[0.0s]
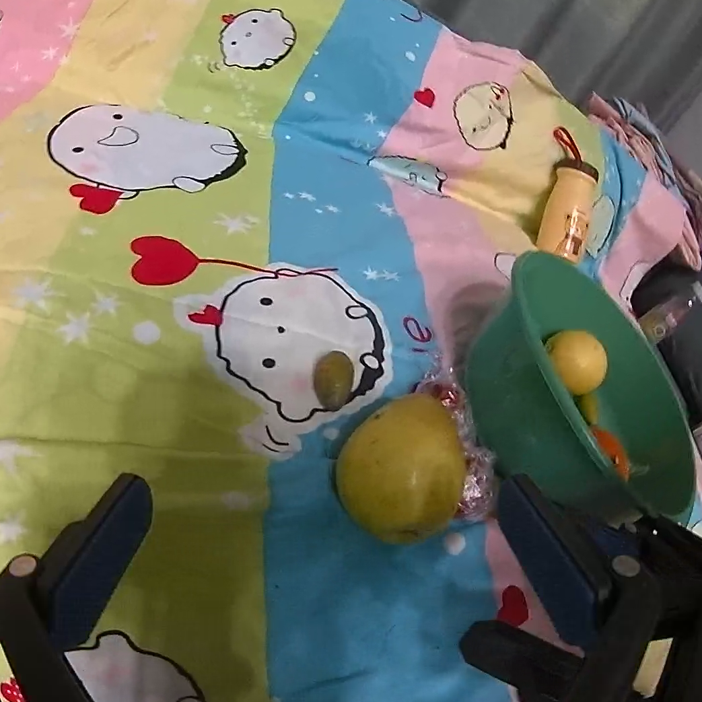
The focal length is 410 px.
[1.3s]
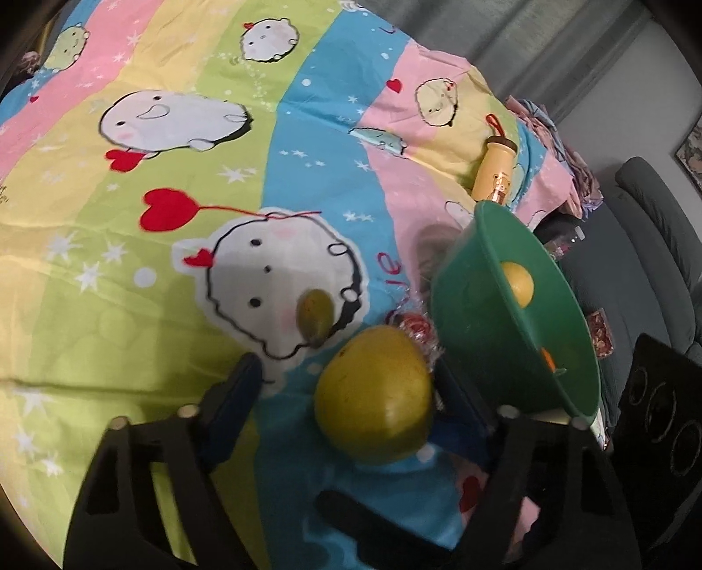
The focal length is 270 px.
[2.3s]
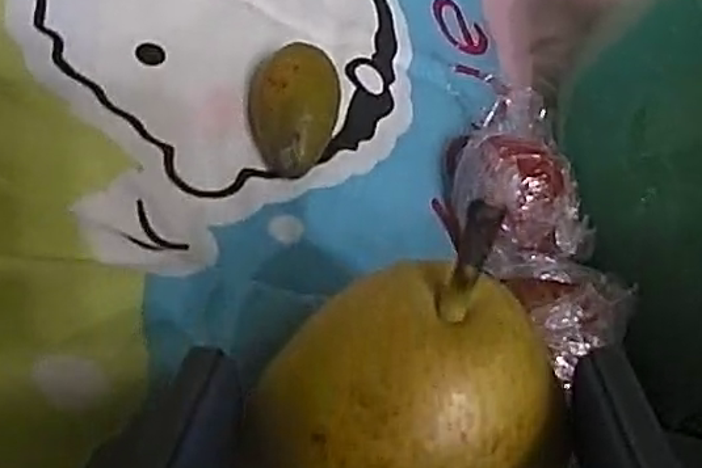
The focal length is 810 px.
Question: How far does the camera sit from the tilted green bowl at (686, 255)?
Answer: around 185 mm

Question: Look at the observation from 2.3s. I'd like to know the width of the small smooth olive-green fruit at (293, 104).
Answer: around 20 mm

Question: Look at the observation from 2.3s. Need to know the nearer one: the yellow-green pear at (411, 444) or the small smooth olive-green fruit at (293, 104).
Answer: the yellow-green pear

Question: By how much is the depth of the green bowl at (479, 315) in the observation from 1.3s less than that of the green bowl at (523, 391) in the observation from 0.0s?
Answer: 46 mm

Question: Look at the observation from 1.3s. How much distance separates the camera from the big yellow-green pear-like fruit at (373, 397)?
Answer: around 94 mm

